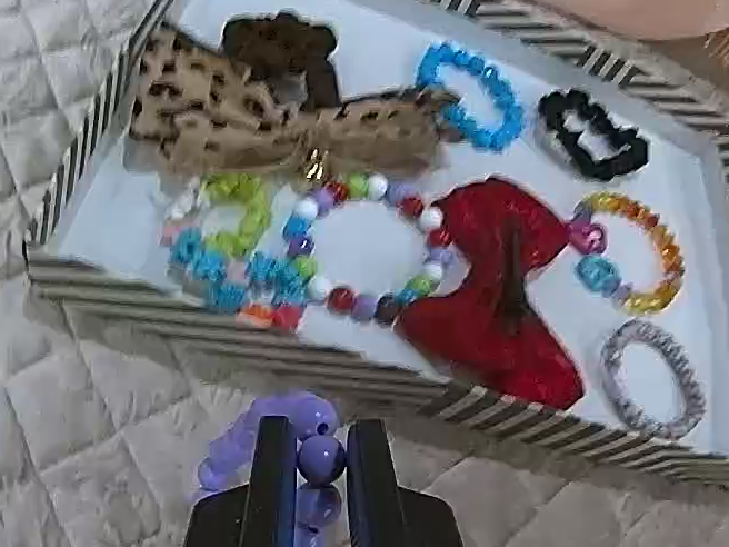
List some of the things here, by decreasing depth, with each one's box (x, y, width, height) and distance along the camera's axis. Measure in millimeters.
- black beaded bracelet: [538, 89, 111, 92]; 347 mm
- blue beaded bracelet: [416, 42, 110, 110]; 344 mm
- colorful beaded bracelet: [566, 192, 119, 123]; 306 mm
- brown scrunchie: [222, 11, 118, 99]; 294 mm
- colorful beaded bracelet: [281, 173, 171, 153]; 291 mm
- silver beaded bracelet: [600, 318, 107, 122]; 281 mm
- red bow: [397, 178, 186, 231]; 256 mm
- leopard print bow: [129, 24, 327, 152]; 253 mm
- blue beaded bracelet: [169, 227, 139, 87]; 252 mm
- colorful beaded bracelet: [162, 176, 145, 154]; 244 mm

